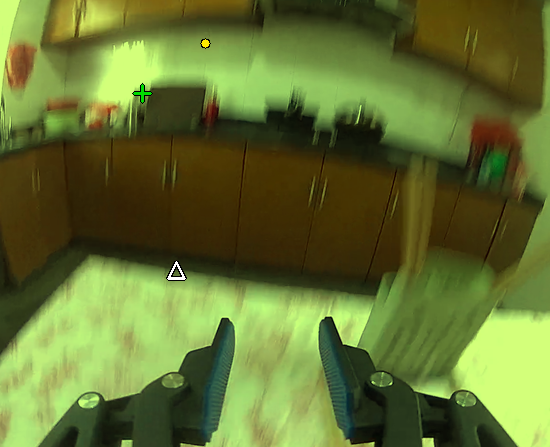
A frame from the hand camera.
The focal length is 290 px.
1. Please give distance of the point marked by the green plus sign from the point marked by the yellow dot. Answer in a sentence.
From the point marked by the green plus sign to the point marked by the yellow dot it is 0.54 meters.
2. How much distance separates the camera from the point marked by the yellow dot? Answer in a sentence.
From the viewpoint of this photo, the point marked by the yellow dot is 1.62 meters away.
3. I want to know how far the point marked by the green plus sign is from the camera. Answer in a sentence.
The point marked by the green plus sign appears at a camera distance of 1.67 meters.
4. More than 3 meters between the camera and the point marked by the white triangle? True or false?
False
